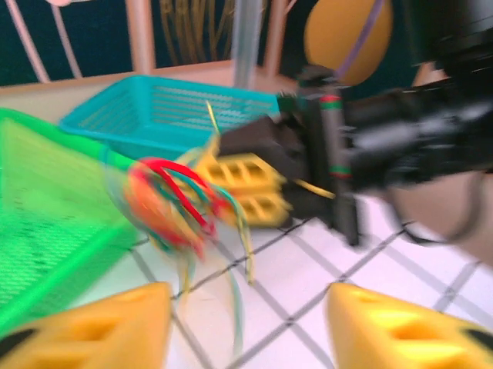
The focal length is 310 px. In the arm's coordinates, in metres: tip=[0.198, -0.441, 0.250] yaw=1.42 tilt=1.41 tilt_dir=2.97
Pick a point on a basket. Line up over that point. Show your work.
Basket: at (38, 223)
Going straight down, the gripper lands: below the image
Error right in the image ≈ -0.260 m
Error up in the image ≈ 0.253 m
Image right, in the arm's axes = (cos(yaw), sin(yaw)) = (cos(1.42), sin(1.42)) = (0.150, 0.989)
Image up, in the arm's axes = (-sin(yaw), cos(yaw)) = (-0.989, 0.150)
Move = error right * image right + error up * image up = -0.260 * (0.150, 0.989) + 0.253 * (-0.989, 0.150) = (-0.289, -0.219) m
Target = tip + move = (0.198, -0.441) + (-0.289, -0.219) = (-0.091, -0.660) m
Distance to move = sqrt((-0.289)^2 + (-0.219)^2) = 0.363 m
Lined up to begin with (within 0.02 m)? 0.363 >= 0.02, so no
